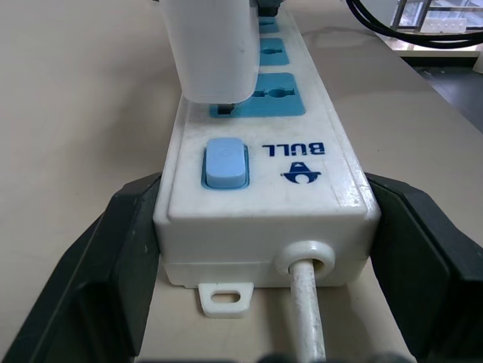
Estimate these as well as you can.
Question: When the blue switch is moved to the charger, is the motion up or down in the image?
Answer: up

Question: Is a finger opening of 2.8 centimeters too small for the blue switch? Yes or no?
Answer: no

